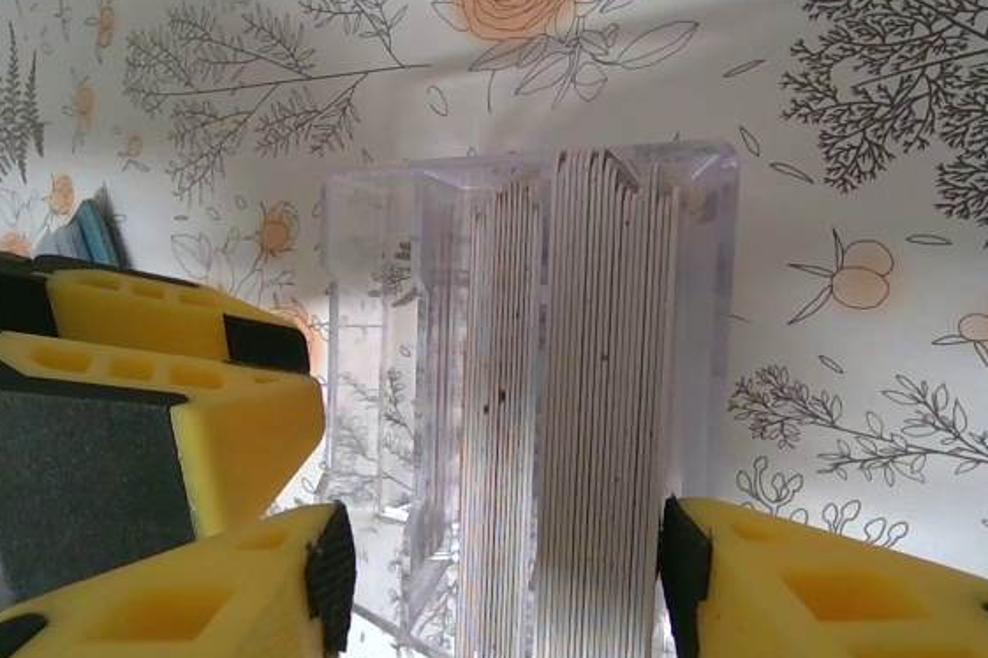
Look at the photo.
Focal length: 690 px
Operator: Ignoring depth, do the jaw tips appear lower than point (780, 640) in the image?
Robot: no
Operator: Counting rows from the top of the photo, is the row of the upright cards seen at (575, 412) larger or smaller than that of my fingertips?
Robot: smaller
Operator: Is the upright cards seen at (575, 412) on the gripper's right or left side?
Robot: right
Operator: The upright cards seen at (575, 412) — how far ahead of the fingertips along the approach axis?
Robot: roughly 2 cm
